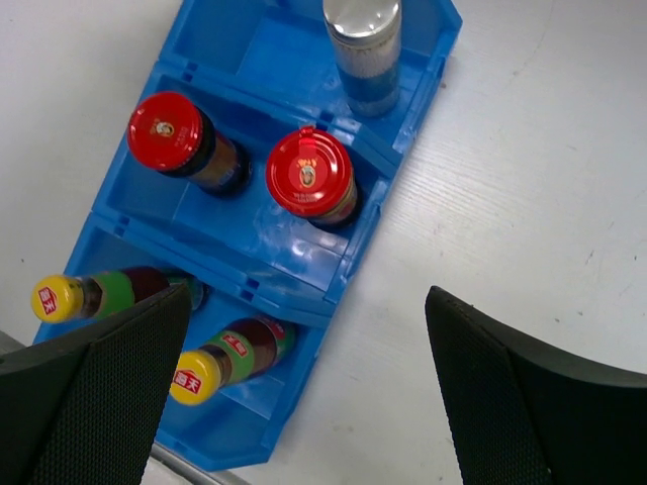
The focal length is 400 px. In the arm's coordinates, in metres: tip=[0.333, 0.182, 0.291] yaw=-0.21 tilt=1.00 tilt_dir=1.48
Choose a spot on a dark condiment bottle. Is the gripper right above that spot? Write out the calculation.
Dark condiment bottle: pixel (253, 344)
Going straight down, the gripper lands at: (367, 290)
Error right in the image ≈ -0.080 m
Error up in the image ≈ -0.042 m
Image right, in the arm's axes = (cos(yaw), sin(yaw)) = (cos(-0.21), sin(-0.21)) = (0.978, -0.208)
Image up, in the arm's axes = (-sin(yaw), cos(yaw)) = (0.208, 0.978)
Move = error right × image right + error up × image up = -0.080 × (0.978, -0.208) + (-0.042) × (0.208, 0.978) = (-0.087, -0.024) m
New position = tip + move = (0.333, 0.182) + (-0.087, -0.024) = (0.246, 0.158) m
Length of the move = √((-0.087)² + (-0.024)²) = 0.090 m
Lined up (within 0.02 m)? 0.090 ≥ 0.02, so no
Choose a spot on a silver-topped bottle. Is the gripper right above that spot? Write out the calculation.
Silver-topped bottle: pixel (362, 25)
Going straight down, the gripper lands at: (367, 290)
Error right in the image ≈ 0.010 m
Error up in the image ≈ 0.190 m
Image right, in the arm's axes = (cos(yaw), sin(yaw)) = (cos(-0.21), sin(-0.21)) = (0.978, -0.208)
Image up, in the arm's axes = (-sin(yaw), cos(yaw)) = (0.208, 0.978)
Move = error right × image right + error up × image up = 0.010 × (0.978, -0.208) + 0.190 × (0.208, 0.978) = (0.049, 0.184) m
New position = tip + move = (0.333, 0.182) + (0.049, 0.184) = (0.382, 0.366) m
Length of the move = √(0.049² + 0.184²) = 0.190 m
Lined up (within 0.02 m)? 0.190 ≥ 0.02, so no
